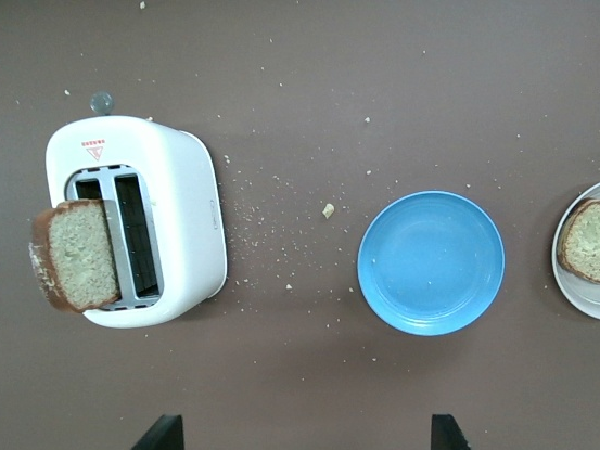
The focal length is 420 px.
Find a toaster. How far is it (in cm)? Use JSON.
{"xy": [150, 170], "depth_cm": 42.0}
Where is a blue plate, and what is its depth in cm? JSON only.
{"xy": [432, 262], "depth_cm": 58.0}
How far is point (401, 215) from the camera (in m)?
0.565
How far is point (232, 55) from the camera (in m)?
0.550
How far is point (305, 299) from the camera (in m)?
0.601
